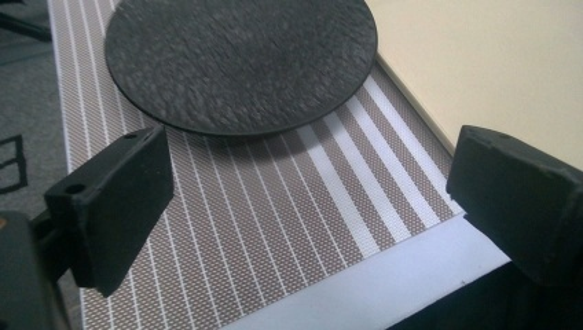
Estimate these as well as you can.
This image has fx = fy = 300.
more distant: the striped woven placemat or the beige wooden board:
The beige wooden board.
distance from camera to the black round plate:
229 mm.
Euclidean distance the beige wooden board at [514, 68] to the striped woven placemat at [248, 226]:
257 mm.
